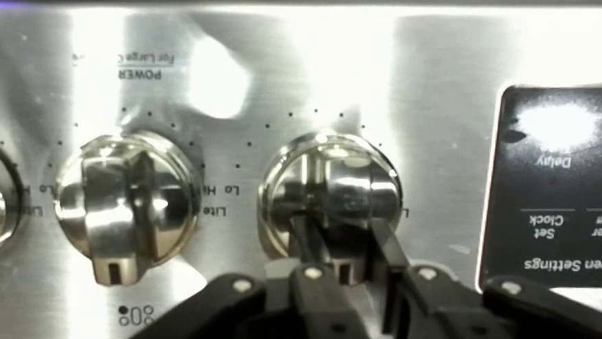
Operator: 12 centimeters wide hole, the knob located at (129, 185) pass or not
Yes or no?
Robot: yes
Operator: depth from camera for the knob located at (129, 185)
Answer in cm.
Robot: Somewhere near 17 centimeters.
